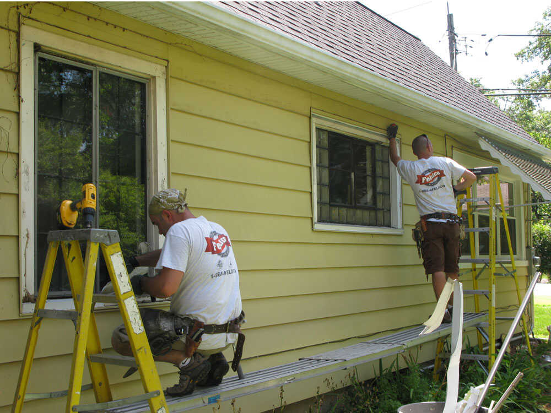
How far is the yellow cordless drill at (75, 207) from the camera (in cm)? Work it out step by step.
Endpoints: (86, 183), (86, 228)
Actual size ~ 23.4 cm
Apparent size = 228 - 183 = 45 px
Focal length ~ 500 px
Distance = focal length * actual size / apparent size = 500 * 23.4 / 45 = 260.0 cm
